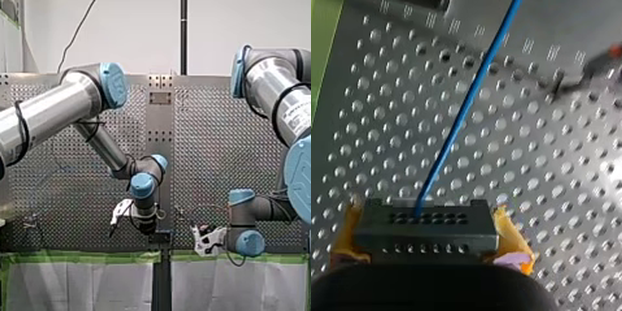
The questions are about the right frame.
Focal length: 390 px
Q: From the camera, how far is the black connector located at (426, 220)? Measure in centimetres. Digits only.
A: 11.8
Q: What distance is the worktop located at (547, 170) from the camera at? Measure in centimetres. Digits only.
A: 32.6
Q: What depth does the camera see pixel (495, 90) at? Measure in centimetres. Digits only.
A: 32.2
Q: Looking at this photo, what's the depth of pixel (329, 14)? Measure in centimetres. Digits only.
A: 31.8
Q: Quick one: depth of pixel (569, 255)? Measure in centimetres. Digits only.
A: 33.3
Q: Work out how far pixel (553, 213) is from the camera's viewpoint. Measure in centimetres. Digits only.
A: 33.3
Q: Say the depth of pixel (533, 81). Measure in centimetres. Digits only.
A: 32.0
